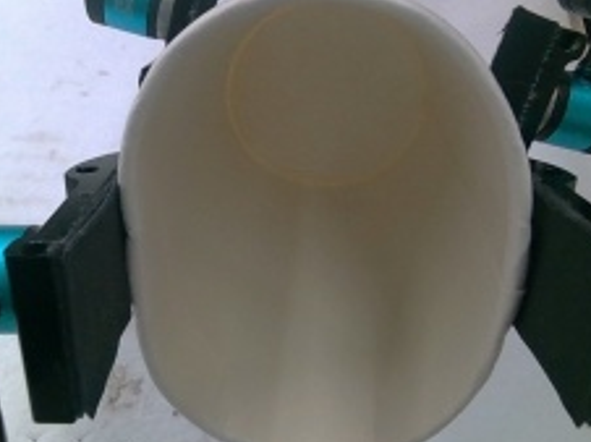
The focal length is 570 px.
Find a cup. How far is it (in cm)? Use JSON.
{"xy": [325, 176], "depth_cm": 14.1}
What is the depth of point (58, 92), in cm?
26.7
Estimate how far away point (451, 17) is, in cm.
28.8
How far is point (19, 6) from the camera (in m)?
0.304
